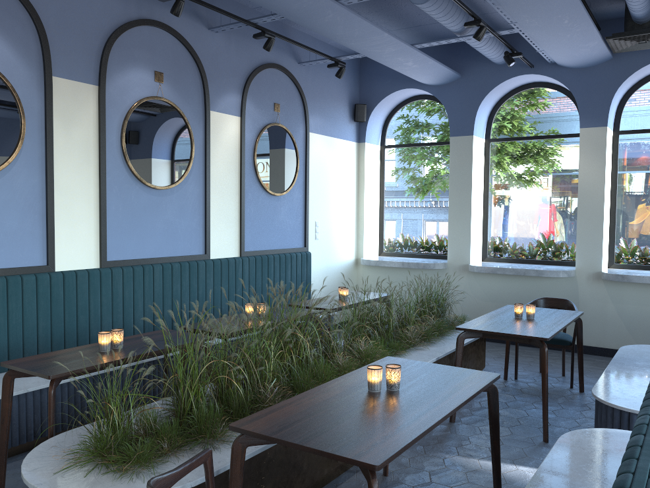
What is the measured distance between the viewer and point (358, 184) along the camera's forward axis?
8.60m

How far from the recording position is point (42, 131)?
14.8 feet

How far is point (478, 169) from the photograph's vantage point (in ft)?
25.8

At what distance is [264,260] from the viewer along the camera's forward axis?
672cm

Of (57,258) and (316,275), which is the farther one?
(316,275)

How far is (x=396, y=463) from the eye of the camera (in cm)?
382

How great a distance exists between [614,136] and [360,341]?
4652mm

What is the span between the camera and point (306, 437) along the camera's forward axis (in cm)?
228

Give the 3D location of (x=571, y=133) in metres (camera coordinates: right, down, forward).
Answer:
(3.14, -1.41, 7.44)

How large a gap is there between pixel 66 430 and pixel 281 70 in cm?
457

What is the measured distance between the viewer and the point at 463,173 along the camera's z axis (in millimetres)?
7715

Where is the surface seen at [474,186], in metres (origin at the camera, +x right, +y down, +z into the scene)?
(1.99, -0.77, 7.76)

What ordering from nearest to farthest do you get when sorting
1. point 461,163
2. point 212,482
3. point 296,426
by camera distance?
1. point 212,482
2. point 296,426
3. point 461,163

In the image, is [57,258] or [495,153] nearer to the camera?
[57,258]

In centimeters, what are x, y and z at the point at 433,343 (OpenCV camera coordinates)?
(98, 90, 529)

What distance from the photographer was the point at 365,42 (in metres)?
5.97

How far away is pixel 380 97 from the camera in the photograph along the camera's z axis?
835 cm

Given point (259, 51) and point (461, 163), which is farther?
point (461, 163)

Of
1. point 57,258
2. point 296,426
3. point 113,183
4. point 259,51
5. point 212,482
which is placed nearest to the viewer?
point 212,482

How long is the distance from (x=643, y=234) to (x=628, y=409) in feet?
13.5

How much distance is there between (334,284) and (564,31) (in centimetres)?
425

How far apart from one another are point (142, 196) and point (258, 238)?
1.69 metres

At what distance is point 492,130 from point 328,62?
7.88ft
